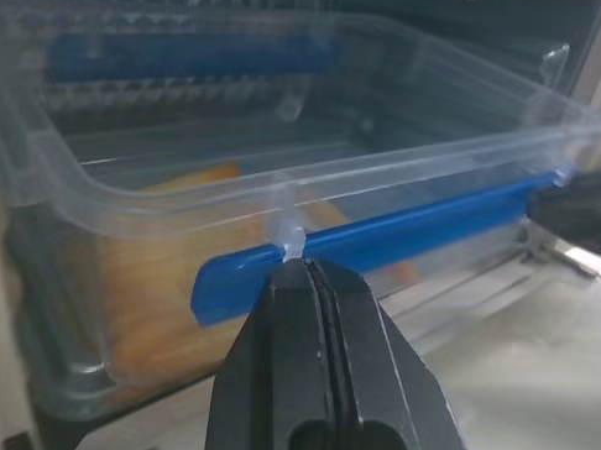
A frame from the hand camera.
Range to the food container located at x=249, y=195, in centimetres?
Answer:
11.1cm
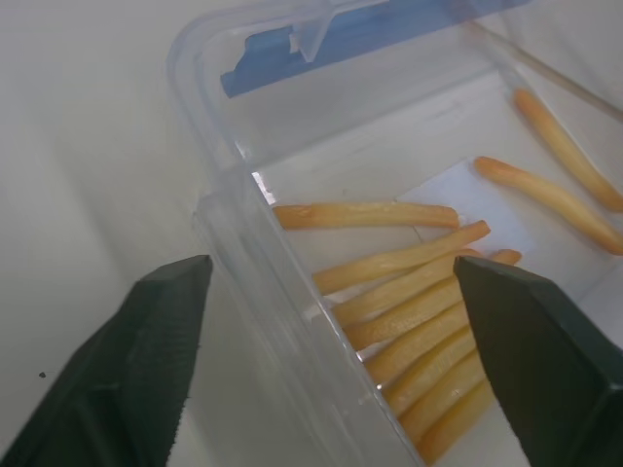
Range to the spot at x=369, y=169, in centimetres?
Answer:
16.7cm
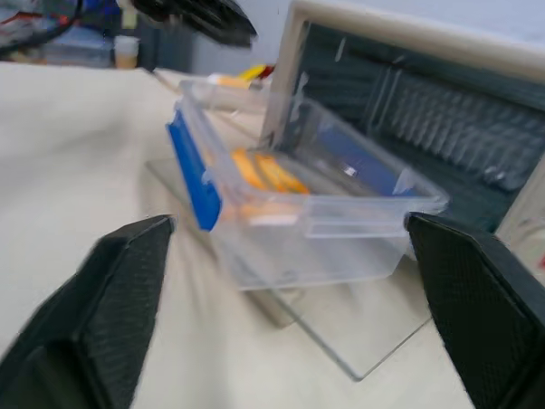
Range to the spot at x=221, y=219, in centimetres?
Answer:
19.8cm
